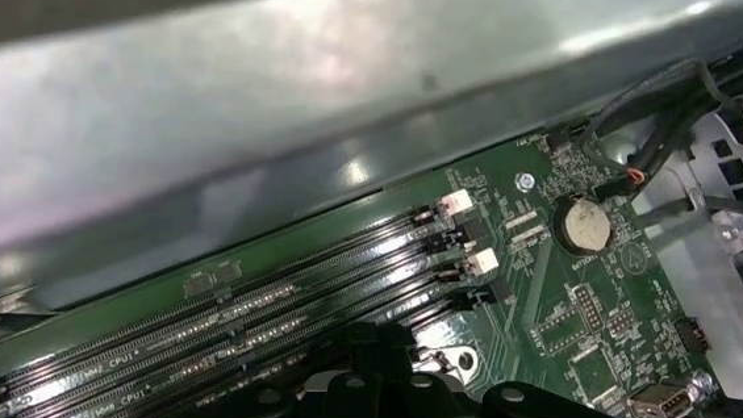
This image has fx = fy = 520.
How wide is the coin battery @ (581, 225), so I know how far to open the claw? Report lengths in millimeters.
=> Roughly 23 millimeters
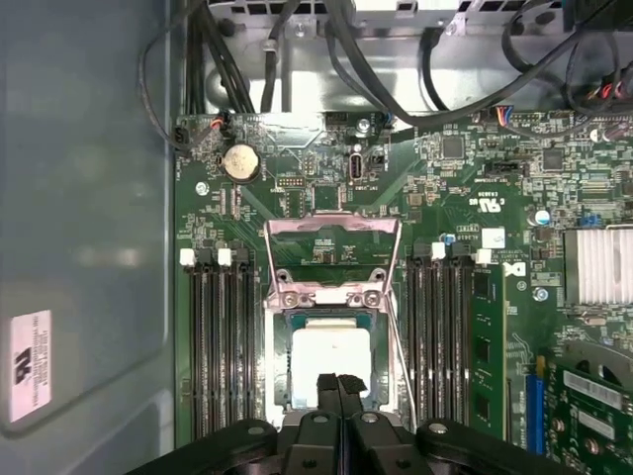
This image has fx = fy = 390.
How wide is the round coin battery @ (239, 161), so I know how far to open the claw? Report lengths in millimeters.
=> Roughly 22 millimeters
